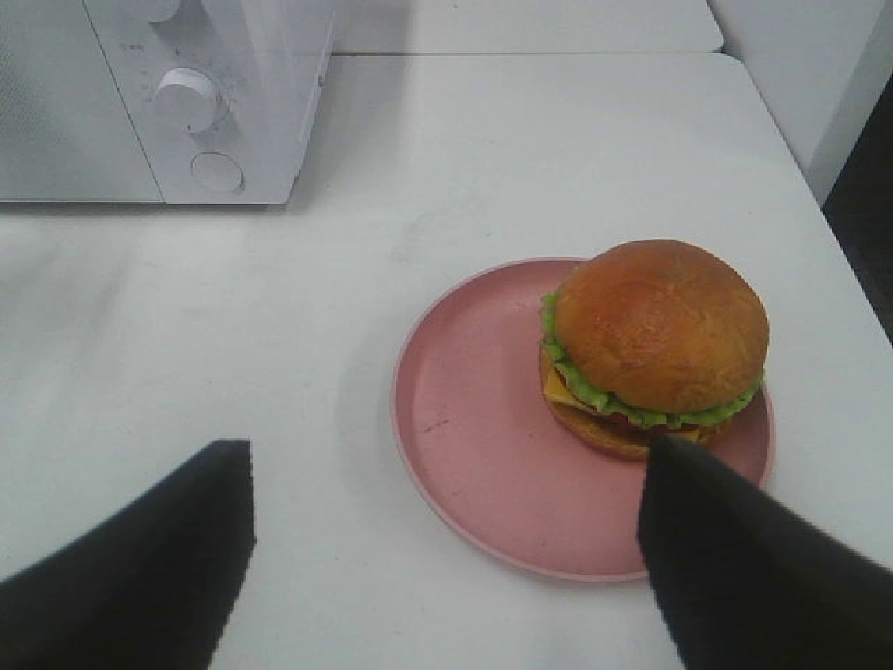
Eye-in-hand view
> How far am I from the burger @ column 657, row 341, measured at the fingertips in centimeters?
22.9 cm
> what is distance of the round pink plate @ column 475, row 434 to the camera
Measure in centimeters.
40.0 cm
